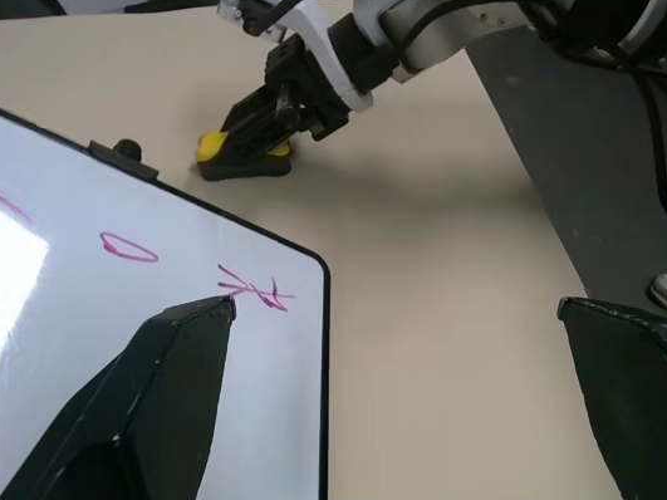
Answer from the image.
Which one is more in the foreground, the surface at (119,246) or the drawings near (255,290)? surface at (119,246)
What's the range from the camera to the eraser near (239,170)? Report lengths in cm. 34.6
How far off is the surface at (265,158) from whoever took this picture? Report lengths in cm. 34.8
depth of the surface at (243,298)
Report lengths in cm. 22.1
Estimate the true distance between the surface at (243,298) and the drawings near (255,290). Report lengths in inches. 0.4
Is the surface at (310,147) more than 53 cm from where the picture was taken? no
